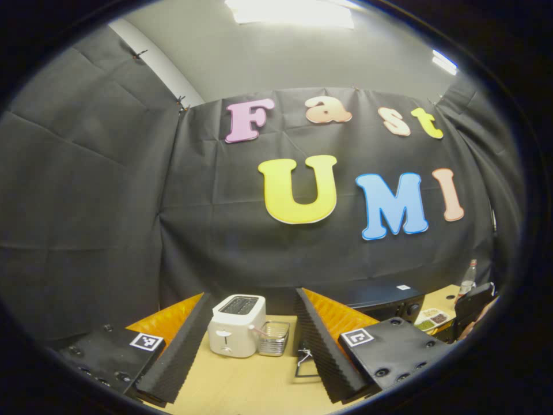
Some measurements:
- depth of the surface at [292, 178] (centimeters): 80.1
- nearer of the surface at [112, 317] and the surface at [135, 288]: surface at [112, 317]
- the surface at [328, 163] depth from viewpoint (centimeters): 79.7
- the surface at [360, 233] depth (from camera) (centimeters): 70.2
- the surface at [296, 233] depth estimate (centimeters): 73.1
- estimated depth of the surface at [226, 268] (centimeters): 71.6
